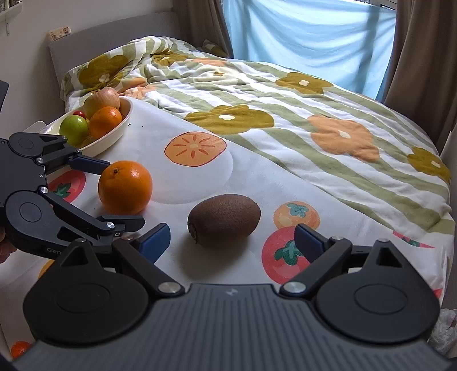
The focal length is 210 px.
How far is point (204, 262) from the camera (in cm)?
17.7
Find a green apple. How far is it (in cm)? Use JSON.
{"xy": [73, 126], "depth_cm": 27.2}
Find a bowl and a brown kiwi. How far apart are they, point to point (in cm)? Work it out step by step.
Bowl: pixel (91, 148), depth: about 25.0 cm
Brown kiwi: pixel (221, 218), depth: about 17.4 cm
Difference in the image plane: about 20.1 cm
Depth difference = 25.0 - 17.4 = 7.6 cm
Straight-line distance = sqrt(difference in the image plane^2 + depth difference^2) = sqrt(20.1^2 + 7.6^2) = 21.5 cm
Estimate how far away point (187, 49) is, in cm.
135.4
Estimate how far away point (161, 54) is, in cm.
118.9
